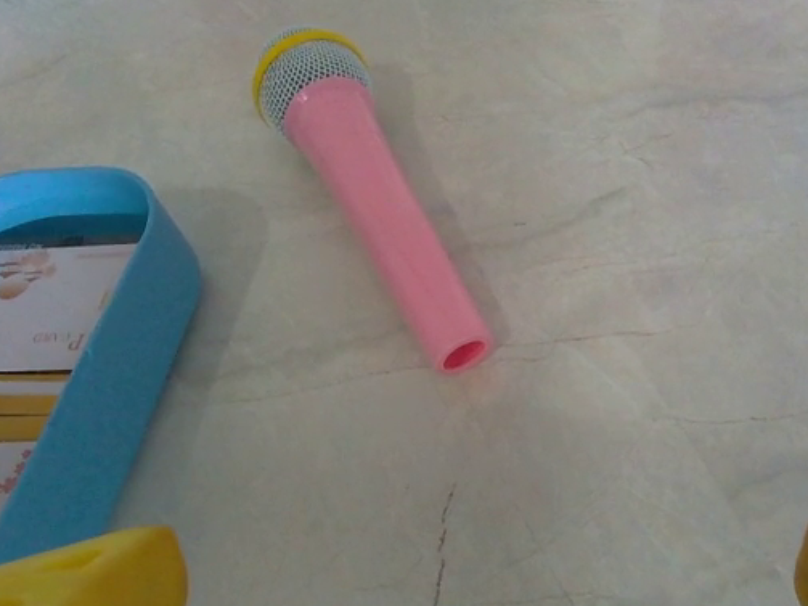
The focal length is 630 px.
is it lined up with the pink toy microphone at 375,214 within 20 mm or not
Write 1 for yes and 0 for no.
0
For alignment with the blue oval tray at 118,367, is a rightward move of the end effector required? Write 1 for yes and 0 for no.
0
Quick check: fingertips to the pink toy microphone at 375,214, along the approach axis, how far? Roughly is fine.
156 mm
Should the hand be moved left or right to match up with the credit cards at 29,335?
left
